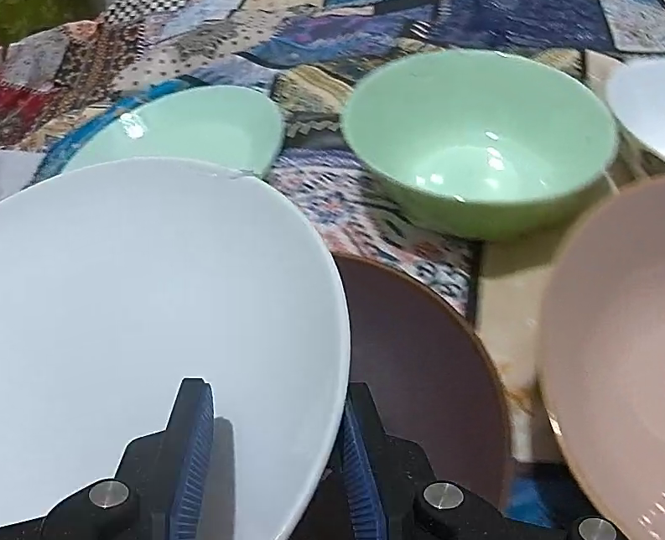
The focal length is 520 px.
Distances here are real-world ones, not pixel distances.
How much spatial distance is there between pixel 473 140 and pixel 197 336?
22.5 cm

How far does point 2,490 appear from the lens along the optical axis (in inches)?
4.81

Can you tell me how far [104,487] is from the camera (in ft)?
0.242

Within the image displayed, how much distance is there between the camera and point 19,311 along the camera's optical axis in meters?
0.162

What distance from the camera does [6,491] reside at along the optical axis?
12.2 centimetres

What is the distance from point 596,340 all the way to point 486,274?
66mm

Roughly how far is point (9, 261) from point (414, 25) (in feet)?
1.375

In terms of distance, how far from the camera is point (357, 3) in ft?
2.206

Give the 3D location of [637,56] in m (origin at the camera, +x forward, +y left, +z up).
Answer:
(0.404, -0.298, 0.200)

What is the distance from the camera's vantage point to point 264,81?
1.325ft

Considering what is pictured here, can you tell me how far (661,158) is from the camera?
21.1 centimetres

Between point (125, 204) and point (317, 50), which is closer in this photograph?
point (125, 204)

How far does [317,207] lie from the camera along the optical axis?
0.908 feet

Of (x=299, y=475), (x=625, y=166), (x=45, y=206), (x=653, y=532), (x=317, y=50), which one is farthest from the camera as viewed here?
(x=317, y=50)

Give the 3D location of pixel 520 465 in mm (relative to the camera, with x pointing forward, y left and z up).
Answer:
(175, -71, -72)

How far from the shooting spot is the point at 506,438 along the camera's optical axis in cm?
16.7

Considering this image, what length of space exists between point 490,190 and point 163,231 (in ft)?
0.615

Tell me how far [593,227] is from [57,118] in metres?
0.850

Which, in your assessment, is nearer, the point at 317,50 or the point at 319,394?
the point at 319,394

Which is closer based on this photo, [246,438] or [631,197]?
[246,438]

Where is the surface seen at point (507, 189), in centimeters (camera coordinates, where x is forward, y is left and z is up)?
(27.8, -9.9, 4.5)

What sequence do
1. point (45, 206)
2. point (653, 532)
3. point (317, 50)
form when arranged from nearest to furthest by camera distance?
point (653, 532), point (45, 206), point (317, 50)

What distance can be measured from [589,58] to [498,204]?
20.1cm
